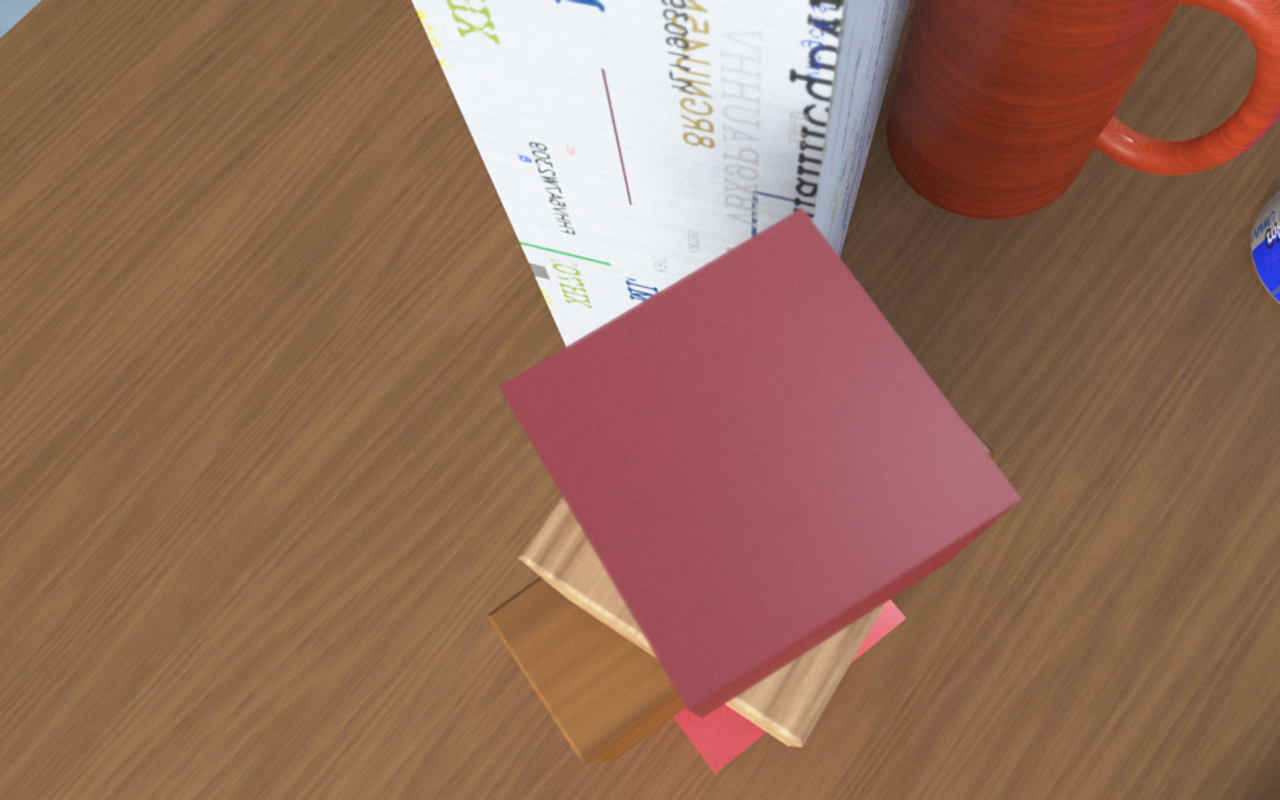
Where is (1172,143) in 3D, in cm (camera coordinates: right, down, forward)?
(15.6, -7.5, 30.1)

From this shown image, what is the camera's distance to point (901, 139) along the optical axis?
1.089 ft

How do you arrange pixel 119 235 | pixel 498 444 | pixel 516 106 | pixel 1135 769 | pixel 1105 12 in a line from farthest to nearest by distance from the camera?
pixel 119 235 → pixel 498 444 → pixel 1135 769 → pixel 1105 12 → pixel 516 106

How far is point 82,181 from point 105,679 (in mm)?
181

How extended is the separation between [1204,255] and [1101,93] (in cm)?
8.3

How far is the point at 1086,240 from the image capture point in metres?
0.332

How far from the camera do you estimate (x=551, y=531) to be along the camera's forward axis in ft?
0.481

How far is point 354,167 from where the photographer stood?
0.367 meters

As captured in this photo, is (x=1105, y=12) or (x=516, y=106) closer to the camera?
(x=516, y=106)

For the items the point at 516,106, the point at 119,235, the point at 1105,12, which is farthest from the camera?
the point at 119,235

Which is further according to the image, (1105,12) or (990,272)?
(990,272)

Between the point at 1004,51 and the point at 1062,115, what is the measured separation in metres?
0.032

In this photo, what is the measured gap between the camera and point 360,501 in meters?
0.327

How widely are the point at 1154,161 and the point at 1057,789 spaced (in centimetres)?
18.3

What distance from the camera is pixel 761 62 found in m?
0.125

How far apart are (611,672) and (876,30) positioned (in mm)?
129

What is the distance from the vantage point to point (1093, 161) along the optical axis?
0.340 metres

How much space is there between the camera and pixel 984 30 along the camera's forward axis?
260mm

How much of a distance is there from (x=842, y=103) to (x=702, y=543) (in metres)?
0.079

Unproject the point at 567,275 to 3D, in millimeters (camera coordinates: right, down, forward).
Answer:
(-15, -25, 209)

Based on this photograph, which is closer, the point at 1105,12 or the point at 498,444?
the point at 1105,12

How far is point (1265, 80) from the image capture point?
0.255m

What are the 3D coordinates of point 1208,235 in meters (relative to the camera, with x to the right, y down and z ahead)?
(0.182, -0.053, 0.328)
